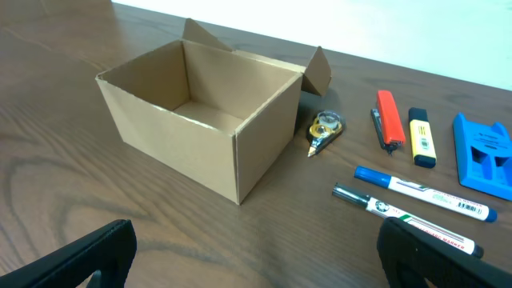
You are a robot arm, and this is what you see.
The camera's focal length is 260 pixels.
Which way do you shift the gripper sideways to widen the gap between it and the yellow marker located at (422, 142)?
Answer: Left
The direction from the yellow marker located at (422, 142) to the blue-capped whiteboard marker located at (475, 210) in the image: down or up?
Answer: Down
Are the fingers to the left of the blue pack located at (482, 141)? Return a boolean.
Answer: True
